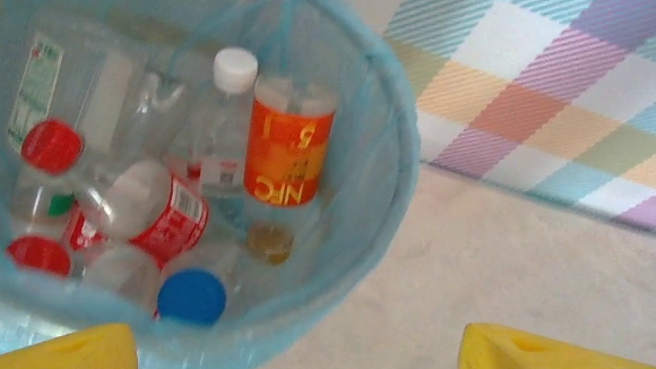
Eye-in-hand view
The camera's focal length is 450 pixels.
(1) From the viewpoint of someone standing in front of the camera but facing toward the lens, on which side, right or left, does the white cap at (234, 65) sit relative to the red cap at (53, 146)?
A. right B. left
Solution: B
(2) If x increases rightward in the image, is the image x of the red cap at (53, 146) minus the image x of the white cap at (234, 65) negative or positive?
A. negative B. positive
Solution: A
